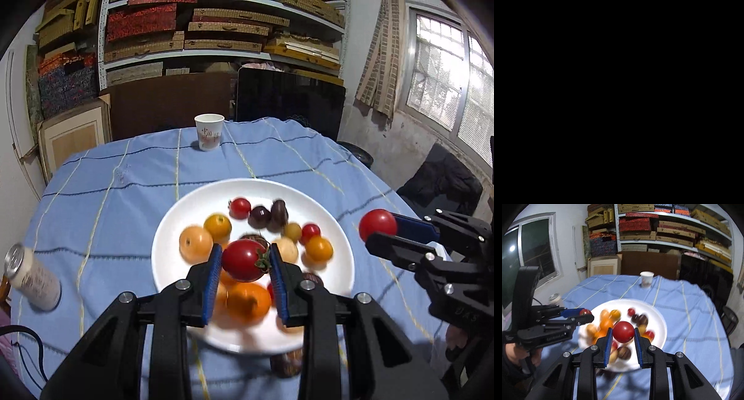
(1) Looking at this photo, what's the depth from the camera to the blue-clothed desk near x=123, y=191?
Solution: The blue-clothed desk near x=123, y=191 sits 32.0cm from the camera.
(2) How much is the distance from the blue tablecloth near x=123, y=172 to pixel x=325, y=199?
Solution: The direct distance between the blue tablecloth near x=123, y=172 and pixel x=325, y=199 works out to 43.5cm.
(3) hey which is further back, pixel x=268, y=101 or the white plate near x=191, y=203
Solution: Of pixel x=268, y=101 and the white plate near x=191, y=203, the one farther from the camera is pixel x=268, y=101.
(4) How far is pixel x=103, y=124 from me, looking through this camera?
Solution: The depth of pixel x=103, y=124 is 88.7cm.
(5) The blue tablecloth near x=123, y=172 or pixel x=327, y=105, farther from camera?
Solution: Of the blue tablecloth near x=123, y=172 and pixel x=327, y=105, the one farther from the camera is pixel x=327, y=105.
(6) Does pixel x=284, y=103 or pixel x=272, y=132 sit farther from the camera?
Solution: Checking pixel x=284, y=103 against pixel x=272, y=132, the farther from the camera turns out to be pixel x=284, y=103.
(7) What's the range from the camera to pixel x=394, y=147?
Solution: Pixel x=394, y=147 has a depth from the camera of 109.8cm.
